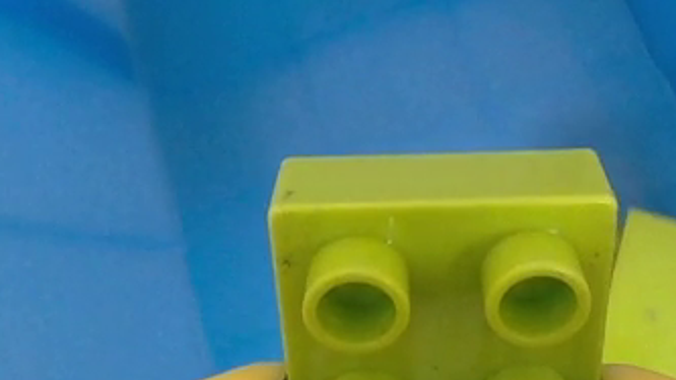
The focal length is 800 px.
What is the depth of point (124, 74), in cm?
20.2
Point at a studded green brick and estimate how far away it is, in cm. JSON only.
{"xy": [445, 279], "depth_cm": 7.6}
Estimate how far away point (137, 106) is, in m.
0.202
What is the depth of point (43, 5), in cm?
17.5
